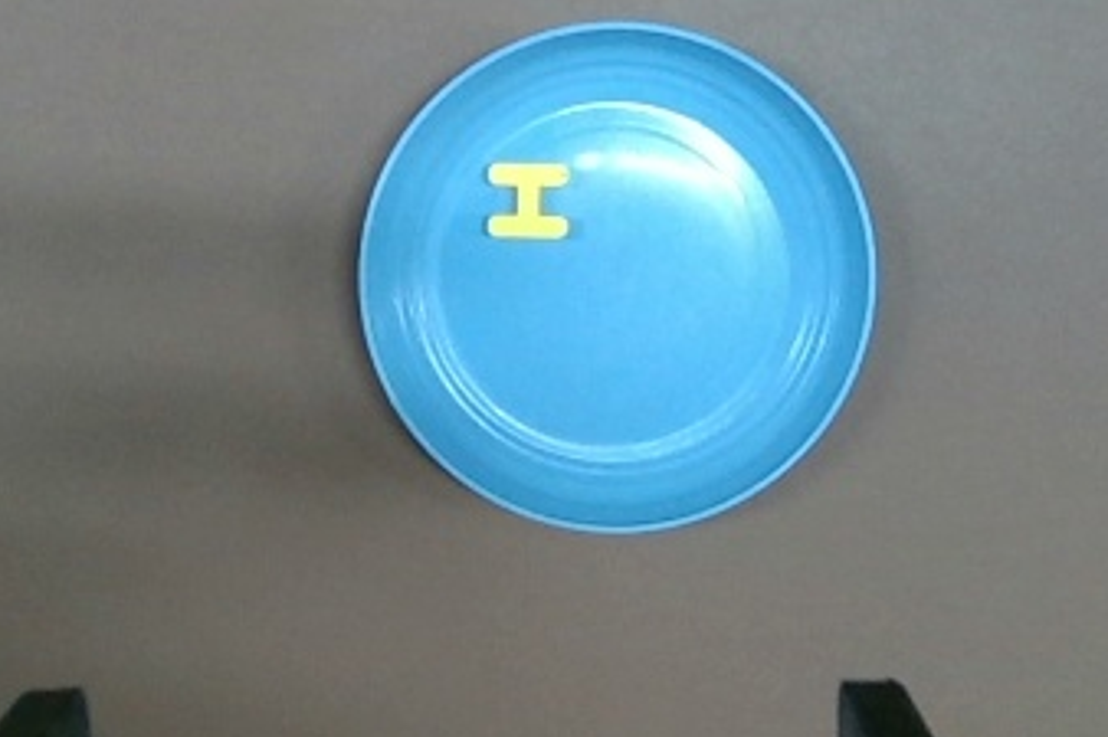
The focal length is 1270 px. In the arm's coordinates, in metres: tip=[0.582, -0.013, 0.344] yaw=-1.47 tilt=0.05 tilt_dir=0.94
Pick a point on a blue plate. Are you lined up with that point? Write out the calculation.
Blue plate: pixel (676, 348)
Going straight down, the gripper lands at: (546, 315)
Gap right in the image ≈ 0.052 m
Gap up in the image ≈ -0.014 m
Image right, in the arm's axes = (cos(yaw), sin(yaw)) = (cos(-1.47), sin(-1.47)) = (0.101, -0.995)
Image up, in the arm's axes = (-sin(yaw), cos(yaw)) = (0.995, 0.101)
Move = gap right × image right + gap up × image up = 0.052 × (0.101, -0.995) + (-0.014) × (0.995, 0.101) = (-0.009, -0.053) m
Target = tip + move = (0.582, -0.013) + (-0.009, -0.053) = (0.573, -0.066) m
Length of the move = √((-0.009)² + (-0.053)²) = 0.054 m
Lined up (within 0.02 m)? 0.054 ≥ 0.02, so no
